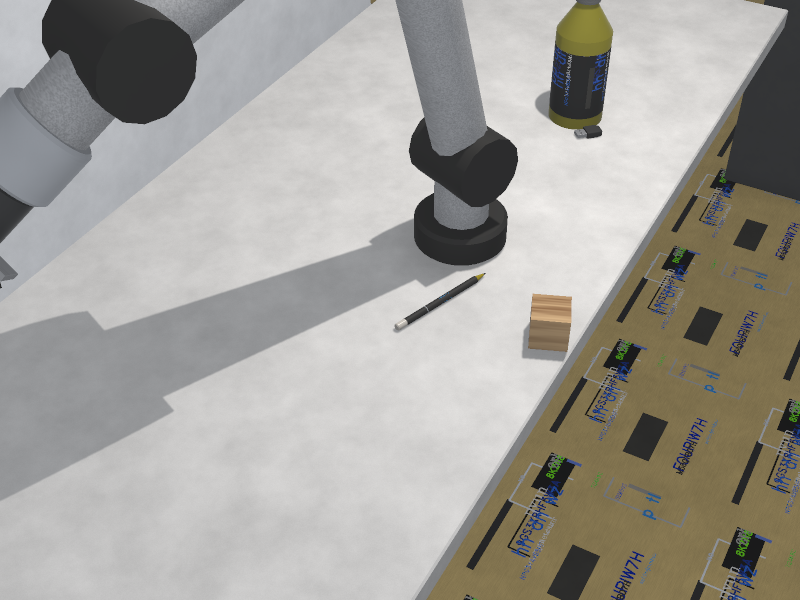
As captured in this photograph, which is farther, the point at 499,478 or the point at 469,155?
the point at 469,155

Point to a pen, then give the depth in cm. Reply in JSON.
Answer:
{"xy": [438, 302], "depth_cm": 112.5}

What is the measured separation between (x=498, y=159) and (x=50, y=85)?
0.491 m

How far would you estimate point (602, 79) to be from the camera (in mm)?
1341

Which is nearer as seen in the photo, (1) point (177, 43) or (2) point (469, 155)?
(1) point (177, 43)

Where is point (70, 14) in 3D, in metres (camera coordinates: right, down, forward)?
(-0.224, -0.194, 0.755)

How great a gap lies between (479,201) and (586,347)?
1216 mm

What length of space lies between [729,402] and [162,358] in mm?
1411

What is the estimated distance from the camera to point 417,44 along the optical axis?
100.3cm

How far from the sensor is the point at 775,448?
208.3 centimetres

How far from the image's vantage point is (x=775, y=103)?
2.546 m

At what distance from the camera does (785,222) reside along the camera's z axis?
260.4 centimetres

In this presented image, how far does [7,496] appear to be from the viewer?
3.118 ft

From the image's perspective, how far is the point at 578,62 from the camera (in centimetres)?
131.5

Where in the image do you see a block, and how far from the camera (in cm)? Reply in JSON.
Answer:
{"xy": [550, 322], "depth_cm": 105.7}

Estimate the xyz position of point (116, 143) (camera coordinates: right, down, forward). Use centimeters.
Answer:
(-38.2, -21.1, 149.3)

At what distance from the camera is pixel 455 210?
115.4cm

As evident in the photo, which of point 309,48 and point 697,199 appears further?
point 697,199

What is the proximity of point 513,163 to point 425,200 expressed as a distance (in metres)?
0.120
